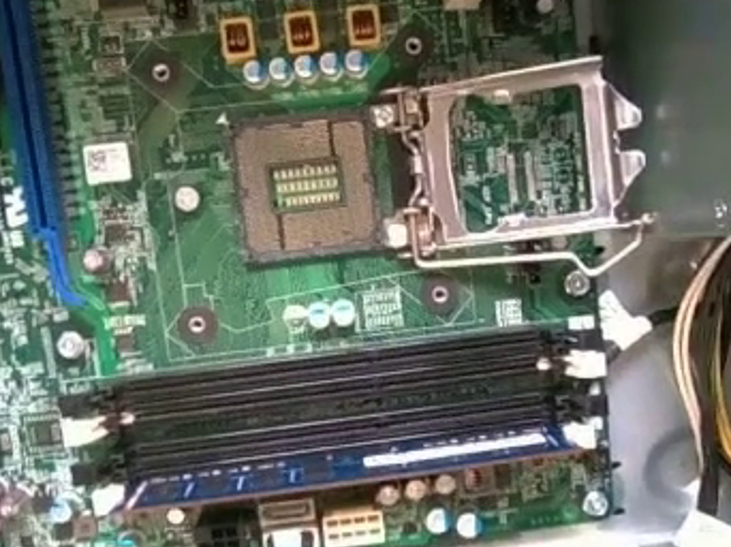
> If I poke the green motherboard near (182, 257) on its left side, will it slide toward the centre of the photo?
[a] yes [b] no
a
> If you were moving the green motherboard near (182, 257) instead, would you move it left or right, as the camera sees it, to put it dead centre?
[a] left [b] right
b
